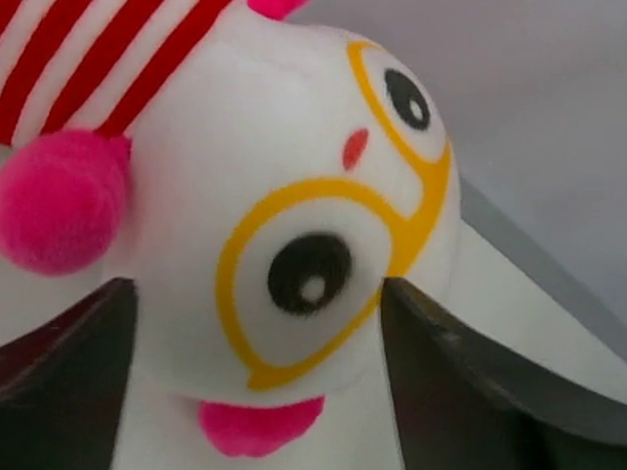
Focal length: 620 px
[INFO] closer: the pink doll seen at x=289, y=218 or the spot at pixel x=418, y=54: the pink doll seen at x=289, y=218
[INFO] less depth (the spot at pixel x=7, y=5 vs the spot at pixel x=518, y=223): the spot at pixel x=7, y=5
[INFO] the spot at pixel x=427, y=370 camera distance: 111 mm
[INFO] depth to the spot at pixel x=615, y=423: 71 mm
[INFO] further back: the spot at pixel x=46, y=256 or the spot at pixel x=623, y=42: the spot at pixel x=623, y=42
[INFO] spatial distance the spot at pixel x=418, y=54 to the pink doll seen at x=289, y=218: 139 mm
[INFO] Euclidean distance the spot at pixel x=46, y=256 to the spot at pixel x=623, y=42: 196 mm
